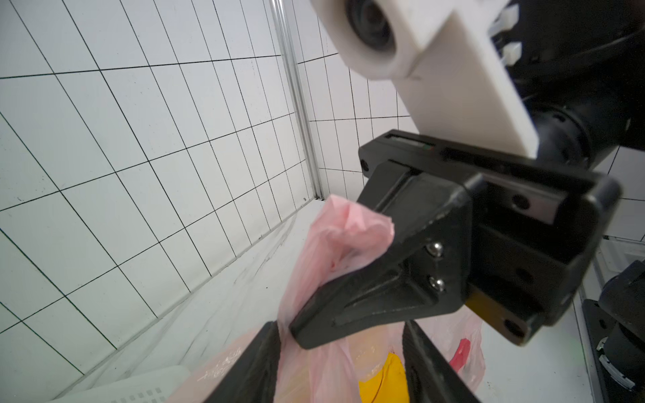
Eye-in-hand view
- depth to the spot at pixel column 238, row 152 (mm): 635
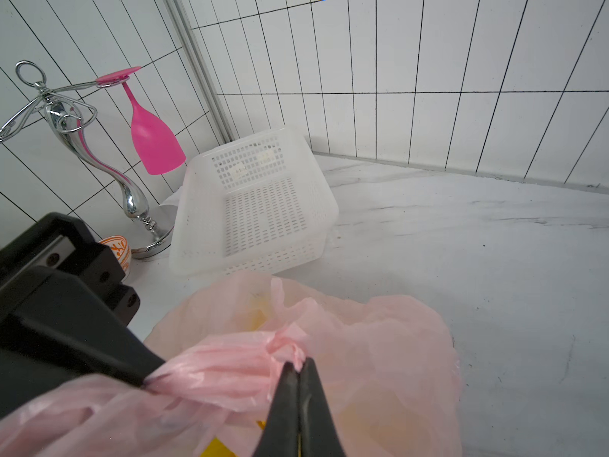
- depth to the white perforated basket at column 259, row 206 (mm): 598
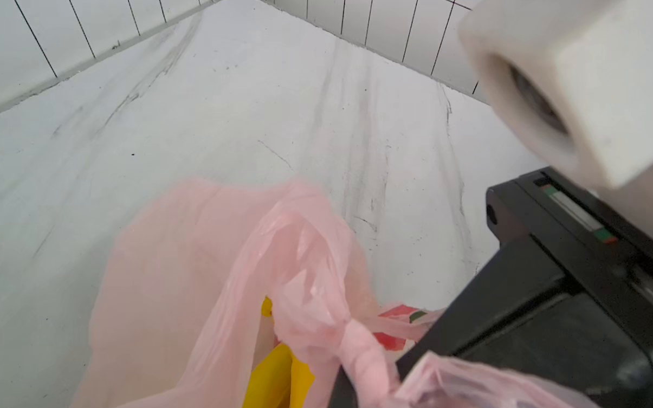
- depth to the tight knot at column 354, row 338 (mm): 95
